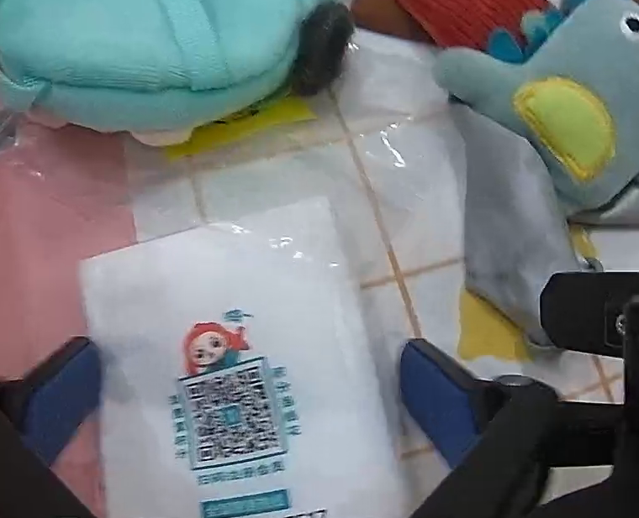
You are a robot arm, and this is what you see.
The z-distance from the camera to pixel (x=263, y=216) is 17 cm.
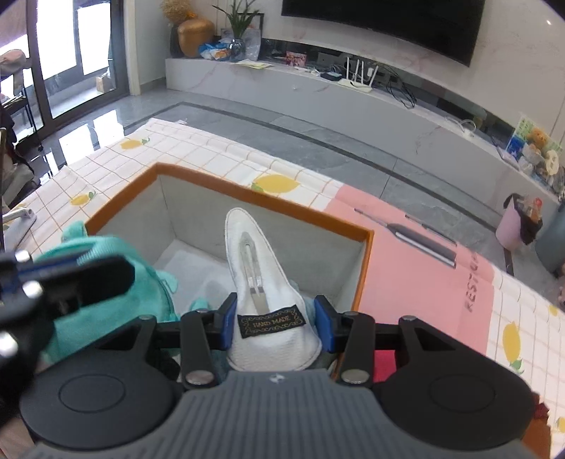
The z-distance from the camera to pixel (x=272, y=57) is 160 cm.
